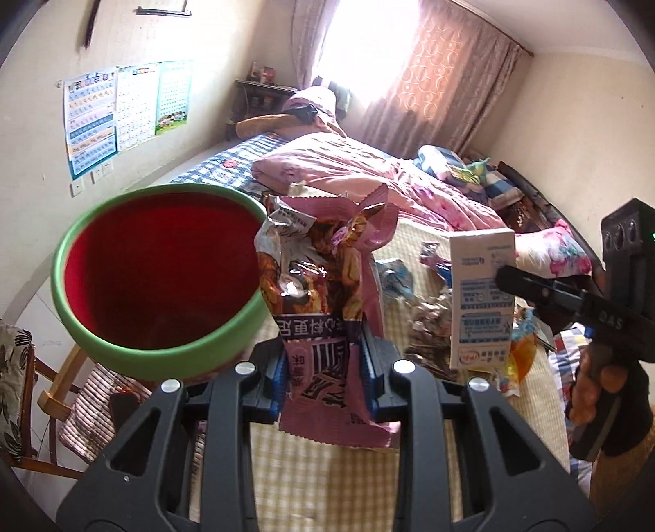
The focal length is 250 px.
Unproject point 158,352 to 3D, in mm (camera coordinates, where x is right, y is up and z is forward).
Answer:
(-113, -65, 133)

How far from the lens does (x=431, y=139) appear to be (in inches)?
97.45

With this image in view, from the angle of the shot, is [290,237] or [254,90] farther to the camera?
[254,90]

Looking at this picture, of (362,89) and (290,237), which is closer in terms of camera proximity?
(290,237)

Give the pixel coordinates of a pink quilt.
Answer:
(369, 172)

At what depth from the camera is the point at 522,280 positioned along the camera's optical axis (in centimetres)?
13.1

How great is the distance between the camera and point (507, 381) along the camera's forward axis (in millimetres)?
216

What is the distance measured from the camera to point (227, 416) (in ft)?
0.179

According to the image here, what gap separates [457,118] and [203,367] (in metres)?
3.152

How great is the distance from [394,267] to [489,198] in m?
1.973

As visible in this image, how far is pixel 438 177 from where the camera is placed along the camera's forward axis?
164.8 cm

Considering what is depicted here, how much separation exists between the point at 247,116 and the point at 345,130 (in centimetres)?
116.6

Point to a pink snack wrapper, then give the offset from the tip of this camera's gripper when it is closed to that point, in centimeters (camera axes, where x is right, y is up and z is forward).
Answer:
(328, 295), offset (0.1, 2.0, -3.1)

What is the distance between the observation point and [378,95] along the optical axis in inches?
92.01

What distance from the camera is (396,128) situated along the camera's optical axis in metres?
2.526

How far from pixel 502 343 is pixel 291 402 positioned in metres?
0.163

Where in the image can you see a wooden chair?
(53, 393)

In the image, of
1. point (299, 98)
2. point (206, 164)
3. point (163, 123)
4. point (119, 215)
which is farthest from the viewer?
point (299, 98)

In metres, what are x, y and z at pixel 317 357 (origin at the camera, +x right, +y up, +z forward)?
(-0.003, -0.040, 0.095)

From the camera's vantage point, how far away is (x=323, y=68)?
2253 millimetres
